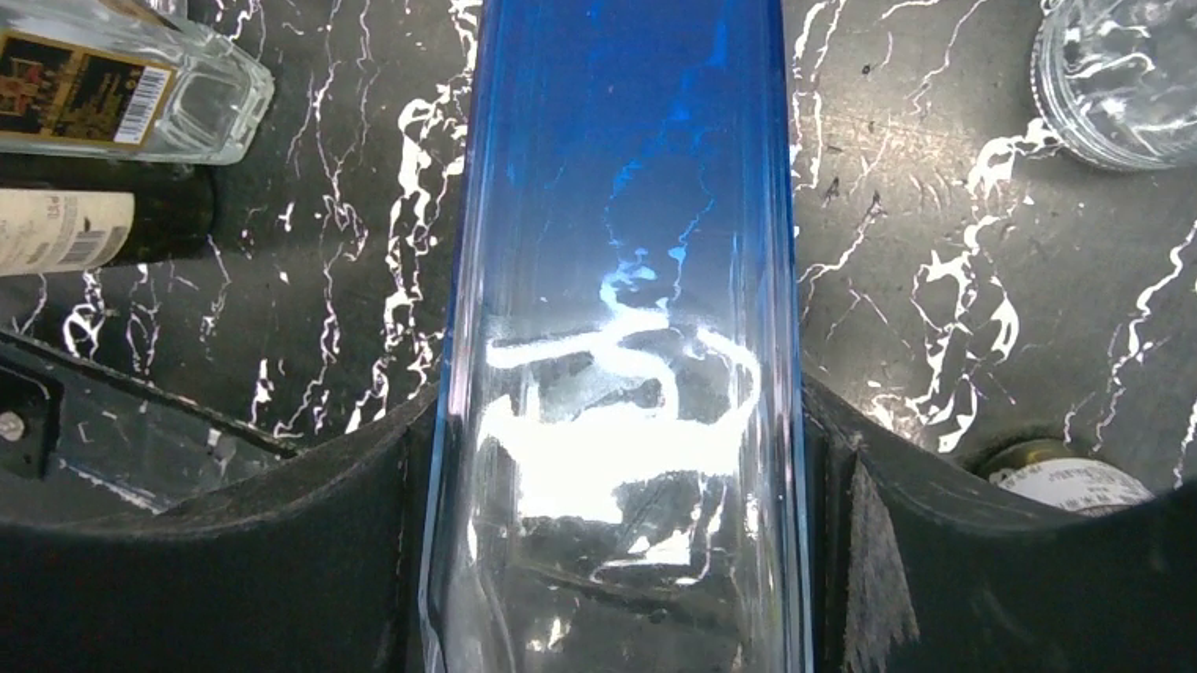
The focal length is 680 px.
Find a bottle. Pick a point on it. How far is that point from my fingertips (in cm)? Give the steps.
Where the fingertips would meet: pixel (632, 383), depth ≈ 14.9 cm
Bottle: pixel (126, 84), depth ≈ 29.8 cm
Ahead = object depth − fingertip depth = 29.8 − 14.9 = 14.9 cm
Right of the fingertips ≈ -23.1 cm
Down from the fingertips ≈ -11.4 cm
Total distance = √(ahead² + right² + down²) = √(14.9² + (-23.1)² + (-11.4)²) = 29.8 cm
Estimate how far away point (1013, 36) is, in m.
0.300
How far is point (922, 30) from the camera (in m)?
0.307
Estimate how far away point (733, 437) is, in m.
0.109
